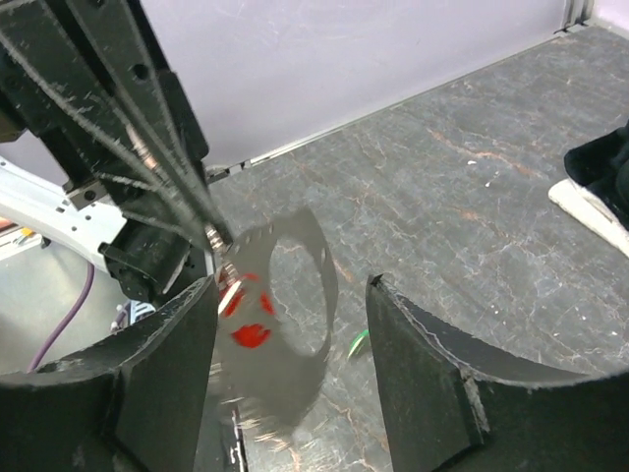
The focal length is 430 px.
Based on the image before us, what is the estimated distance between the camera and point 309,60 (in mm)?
698

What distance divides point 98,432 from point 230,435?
1.365 ft

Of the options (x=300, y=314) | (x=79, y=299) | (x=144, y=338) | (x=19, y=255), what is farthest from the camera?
(x=19, y=255)

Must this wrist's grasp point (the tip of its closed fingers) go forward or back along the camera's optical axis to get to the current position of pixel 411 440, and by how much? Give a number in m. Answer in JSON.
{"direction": "back", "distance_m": 0.054}

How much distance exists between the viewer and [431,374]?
0.08 m

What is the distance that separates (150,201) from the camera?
0.20m

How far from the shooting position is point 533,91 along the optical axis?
25.32 inches

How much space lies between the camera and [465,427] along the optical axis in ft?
0.21

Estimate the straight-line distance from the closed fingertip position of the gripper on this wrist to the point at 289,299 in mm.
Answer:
378

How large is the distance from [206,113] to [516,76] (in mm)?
501

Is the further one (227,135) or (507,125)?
(227,135)

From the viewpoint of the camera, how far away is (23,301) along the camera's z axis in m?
0.64

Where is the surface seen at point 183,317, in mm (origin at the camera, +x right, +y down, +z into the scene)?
(-33, 20, 104)

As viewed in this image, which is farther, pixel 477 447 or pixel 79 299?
pixel 79 299

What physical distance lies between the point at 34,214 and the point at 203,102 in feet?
1.16

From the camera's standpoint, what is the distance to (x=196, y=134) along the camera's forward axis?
23.1cm

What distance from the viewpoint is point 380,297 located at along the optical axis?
0.420ft

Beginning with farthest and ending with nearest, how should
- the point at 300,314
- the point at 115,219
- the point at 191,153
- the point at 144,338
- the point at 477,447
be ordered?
1. the point at 300,314
2. the point at 115,219
3. the point at 191,153
4. the point at 144,338
5. the point at 477,447

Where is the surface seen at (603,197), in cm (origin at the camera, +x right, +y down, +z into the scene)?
(30.4, -4.1, 45.8)

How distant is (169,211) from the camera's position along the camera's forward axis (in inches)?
7.54

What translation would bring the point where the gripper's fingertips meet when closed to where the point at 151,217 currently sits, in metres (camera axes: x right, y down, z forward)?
(-0.072, -0.026, 0.056)

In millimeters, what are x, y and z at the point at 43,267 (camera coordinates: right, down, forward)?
(-450, 53, 681)

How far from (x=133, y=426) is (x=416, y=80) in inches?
31.74

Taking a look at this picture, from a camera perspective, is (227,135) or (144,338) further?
(227,135)

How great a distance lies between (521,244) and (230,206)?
40.7cm

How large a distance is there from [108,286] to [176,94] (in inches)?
19.15

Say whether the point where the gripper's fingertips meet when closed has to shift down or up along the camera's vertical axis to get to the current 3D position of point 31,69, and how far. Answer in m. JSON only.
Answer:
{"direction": "up", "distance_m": 0.082}
